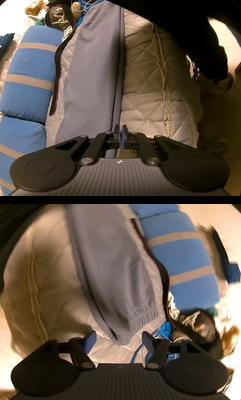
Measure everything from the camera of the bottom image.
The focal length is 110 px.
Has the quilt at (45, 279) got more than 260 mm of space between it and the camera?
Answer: No
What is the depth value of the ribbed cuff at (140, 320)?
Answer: Approximately 217 mm
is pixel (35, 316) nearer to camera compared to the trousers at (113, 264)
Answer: Yes
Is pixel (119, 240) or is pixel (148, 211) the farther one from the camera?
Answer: Pixel (148, 211)
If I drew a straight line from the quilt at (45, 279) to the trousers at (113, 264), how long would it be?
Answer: Approximately 128 mm
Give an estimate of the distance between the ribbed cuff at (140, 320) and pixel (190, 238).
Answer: Approximately 555 mm
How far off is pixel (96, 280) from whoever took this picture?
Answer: Approximately 175 mm
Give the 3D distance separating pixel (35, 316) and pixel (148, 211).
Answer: Approximately 728 mm
